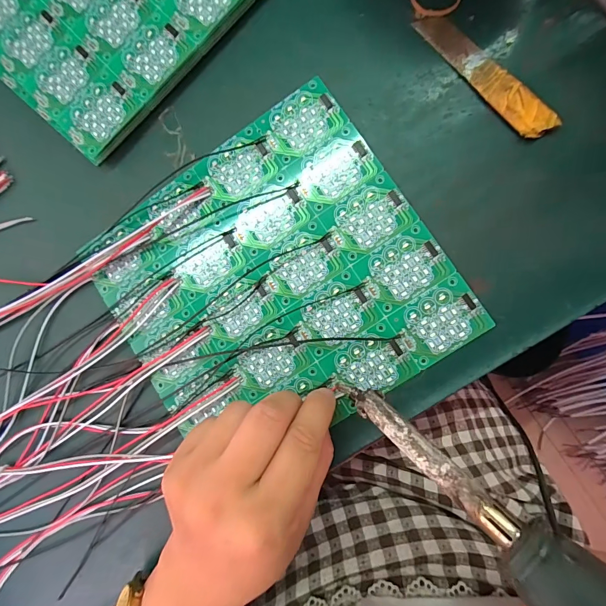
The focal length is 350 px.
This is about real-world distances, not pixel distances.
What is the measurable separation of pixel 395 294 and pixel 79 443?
0.231 metres

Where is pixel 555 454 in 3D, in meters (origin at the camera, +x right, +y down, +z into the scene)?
(0.621, 0.371, 0.864)

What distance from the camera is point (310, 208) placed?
0.730ft

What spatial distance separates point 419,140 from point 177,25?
0.559 ft

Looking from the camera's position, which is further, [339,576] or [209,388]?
[339,576]

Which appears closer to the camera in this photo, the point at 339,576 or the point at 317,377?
the point at 317,377

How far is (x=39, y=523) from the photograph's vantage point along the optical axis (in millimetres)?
237

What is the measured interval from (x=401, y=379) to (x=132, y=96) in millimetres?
247

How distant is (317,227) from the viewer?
22.1cm

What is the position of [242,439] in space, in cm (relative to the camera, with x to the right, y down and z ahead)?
(-2.8, 6.4, 16.5)

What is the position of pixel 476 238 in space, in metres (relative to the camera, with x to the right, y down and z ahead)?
(0.103, -0.039, 0.210)

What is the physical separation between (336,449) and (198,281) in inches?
5.33

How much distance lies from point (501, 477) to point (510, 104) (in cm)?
26.9

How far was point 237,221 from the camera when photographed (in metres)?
0.229

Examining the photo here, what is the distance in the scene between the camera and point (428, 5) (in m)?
0.218

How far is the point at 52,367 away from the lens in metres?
0.244

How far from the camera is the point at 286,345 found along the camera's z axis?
221 millimetres

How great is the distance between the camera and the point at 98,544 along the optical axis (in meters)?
0.235

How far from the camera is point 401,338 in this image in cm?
21.2

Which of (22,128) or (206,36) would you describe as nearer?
(206,36)

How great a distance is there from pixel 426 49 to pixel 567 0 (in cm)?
8.4
